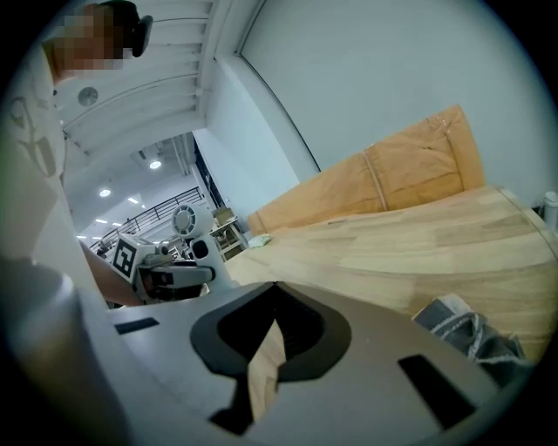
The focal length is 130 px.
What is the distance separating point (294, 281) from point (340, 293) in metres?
0.149

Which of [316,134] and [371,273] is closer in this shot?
[371,273]

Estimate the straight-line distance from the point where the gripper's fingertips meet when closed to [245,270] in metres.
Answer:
0.580

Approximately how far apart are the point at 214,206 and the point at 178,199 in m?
1.940

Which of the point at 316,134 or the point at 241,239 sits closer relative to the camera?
the point at 316,134

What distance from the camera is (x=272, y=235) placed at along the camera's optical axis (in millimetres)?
1094

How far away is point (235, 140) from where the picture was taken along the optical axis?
1.257m

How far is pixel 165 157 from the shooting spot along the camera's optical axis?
4.569m

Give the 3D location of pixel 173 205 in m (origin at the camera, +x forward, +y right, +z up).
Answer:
(5.455, -5.071, 0.728)

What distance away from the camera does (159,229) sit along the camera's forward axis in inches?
198.44

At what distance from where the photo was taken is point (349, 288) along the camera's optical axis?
23.4 cm

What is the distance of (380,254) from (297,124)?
100.5 cm

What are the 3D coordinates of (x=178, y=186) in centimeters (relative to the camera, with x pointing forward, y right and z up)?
(555.8, -494.9, 165.5)

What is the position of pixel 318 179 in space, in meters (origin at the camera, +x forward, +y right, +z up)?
(0.677, 0.221, 0.222)

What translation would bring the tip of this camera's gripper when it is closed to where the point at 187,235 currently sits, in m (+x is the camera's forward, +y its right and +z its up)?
(0.085, -0.142, 0.027)

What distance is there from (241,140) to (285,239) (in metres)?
1.049

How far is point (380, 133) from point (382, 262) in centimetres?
66.3

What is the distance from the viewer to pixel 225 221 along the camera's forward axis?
1.911 m

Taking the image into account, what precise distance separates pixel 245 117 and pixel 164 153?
613.7 cm

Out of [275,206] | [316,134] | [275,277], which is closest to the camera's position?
[275,277]

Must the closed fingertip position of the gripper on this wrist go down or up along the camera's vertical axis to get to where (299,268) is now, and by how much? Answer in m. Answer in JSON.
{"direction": "down", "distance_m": 0.108}

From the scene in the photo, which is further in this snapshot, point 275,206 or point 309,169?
point 275,206

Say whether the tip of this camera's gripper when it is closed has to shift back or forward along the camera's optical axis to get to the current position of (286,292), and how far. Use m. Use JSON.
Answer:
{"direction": "back", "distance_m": 0.022}

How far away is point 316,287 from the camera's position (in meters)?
0.289

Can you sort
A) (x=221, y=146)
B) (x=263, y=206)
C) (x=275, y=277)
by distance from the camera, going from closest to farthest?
(x=275, y=277)
(x=263, y=206)
(x=221, y=146)

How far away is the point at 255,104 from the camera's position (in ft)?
2.602

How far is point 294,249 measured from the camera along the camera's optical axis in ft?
1.946
